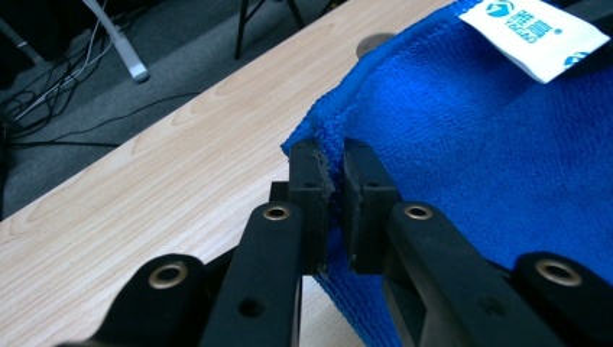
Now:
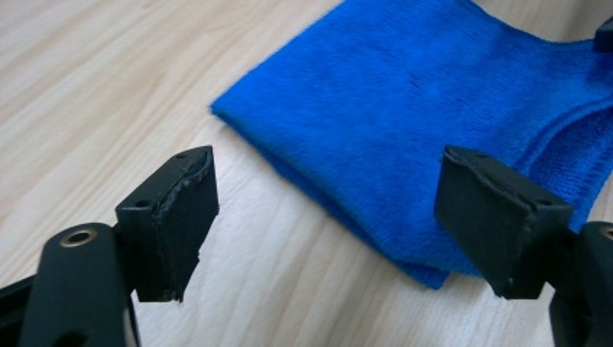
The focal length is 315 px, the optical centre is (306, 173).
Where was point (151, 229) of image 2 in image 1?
on the gripper
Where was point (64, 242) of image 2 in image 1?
on the gripper
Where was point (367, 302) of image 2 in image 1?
out of view
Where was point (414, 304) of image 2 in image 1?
out of view
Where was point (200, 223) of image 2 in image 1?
on the gripper
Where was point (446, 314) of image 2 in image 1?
out of view
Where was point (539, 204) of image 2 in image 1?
on the gripper
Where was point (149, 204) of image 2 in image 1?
on the gripper
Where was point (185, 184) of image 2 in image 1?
on the gripper
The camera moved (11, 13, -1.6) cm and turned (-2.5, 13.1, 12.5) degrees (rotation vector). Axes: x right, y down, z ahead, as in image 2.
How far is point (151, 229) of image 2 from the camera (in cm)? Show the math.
Same point in image 1: it moves with the camera, so can't triangulate
Estimated depth ≈ 6.9 cm
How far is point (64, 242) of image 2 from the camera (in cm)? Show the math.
Same point in image 1: it moves with the camera, so can't triangulate
Estimated depth ≈ 6.6 cm
